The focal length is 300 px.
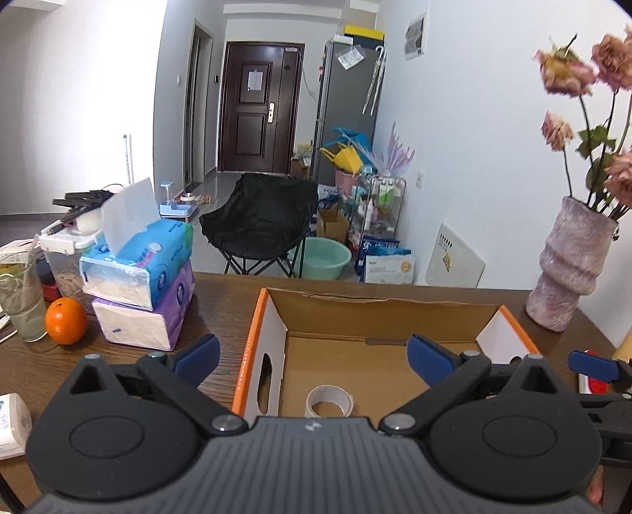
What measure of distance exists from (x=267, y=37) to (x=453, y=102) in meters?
3.541

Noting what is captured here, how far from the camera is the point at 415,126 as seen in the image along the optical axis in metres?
1.716

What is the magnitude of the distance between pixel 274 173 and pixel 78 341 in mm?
4438

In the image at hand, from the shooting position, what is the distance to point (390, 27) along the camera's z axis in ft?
6.682

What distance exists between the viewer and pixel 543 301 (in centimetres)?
42.7

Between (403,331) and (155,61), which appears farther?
(155,61)

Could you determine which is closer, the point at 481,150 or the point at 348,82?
the point at 481,150

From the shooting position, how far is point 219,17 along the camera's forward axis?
283.5 cm

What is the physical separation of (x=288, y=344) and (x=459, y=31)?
1.688 meters

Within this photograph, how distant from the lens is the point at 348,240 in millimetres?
2143

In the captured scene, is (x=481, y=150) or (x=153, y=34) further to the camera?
(x=153, y=34)

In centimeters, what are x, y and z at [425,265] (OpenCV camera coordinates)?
(60.6, 0.7, 154.5)

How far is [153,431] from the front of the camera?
0.050m

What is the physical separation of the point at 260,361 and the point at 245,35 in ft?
15.372

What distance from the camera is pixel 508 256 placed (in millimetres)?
903

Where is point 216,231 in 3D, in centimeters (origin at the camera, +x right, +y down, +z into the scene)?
(-48.7, -15.7, 139.9)

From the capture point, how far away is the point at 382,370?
33.1 cm

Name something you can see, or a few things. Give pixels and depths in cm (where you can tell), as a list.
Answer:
- black folding chair [261,218]: 157.7 cm
- glass [22,305]
- open cardboard box [379,307]: 35.1 cm
- lidded container [65,253]: 27.3 cm
